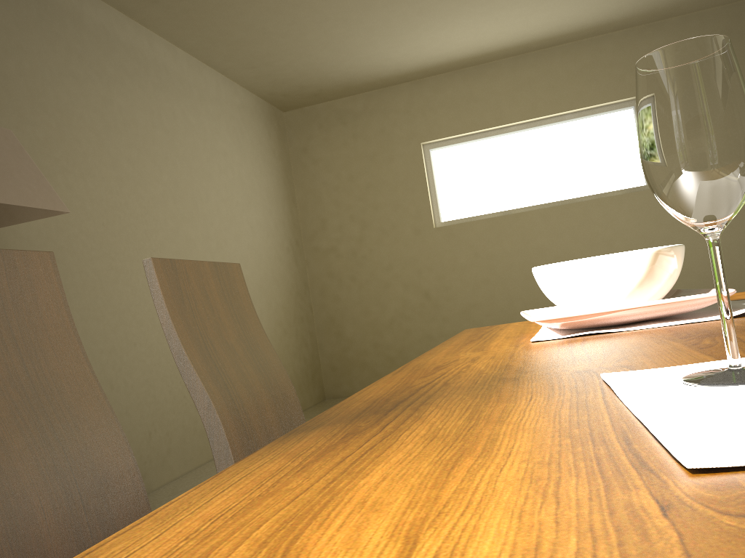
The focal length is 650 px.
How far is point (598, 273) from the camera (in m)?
0.99
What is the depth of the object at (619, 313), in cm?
103.7
